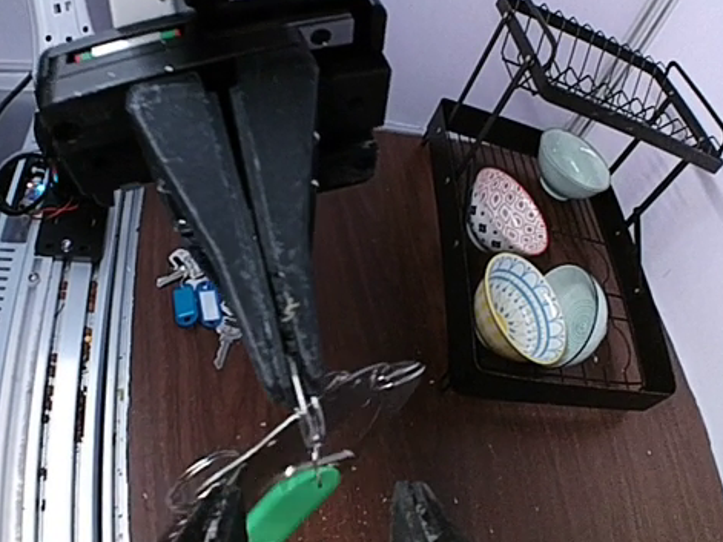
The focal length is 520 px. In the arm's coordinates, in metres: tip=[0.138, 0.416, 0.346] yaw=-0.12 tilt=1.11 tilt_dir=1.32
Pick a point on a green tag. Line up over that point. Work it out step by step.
Green tag: pixel (295, 496)
Where the gripper would land: (288, 523)
Offset right in the picture ≈ 0.001 m
Offset up in the picture ≈ 0.006 m
Picture right, in the arm's axes = (cos(yaw), sin(yaw)) = (cos(-0.12), sin(-0.12)) = (0.993, -0.120)
Picture up, in the arm's axes = (-sin(yaw), cos(yaw)) = (0.120, 0.993)
Move = offset right × picture right + offset up × picture up = 0.001 × (0.993, -0.120) + 0.006 × (0.120, 0.993) = (0.002, 0.006) m
Goal = tip + move = (0.138, 0.416) + (0.002, 0.006) = (0.140, 0.422) m
Distance to move = √(0.002² + 0.006²) = 0.006 m
Lined up before moving (within 0.02 m)? 0.006 < 0.02, so yes
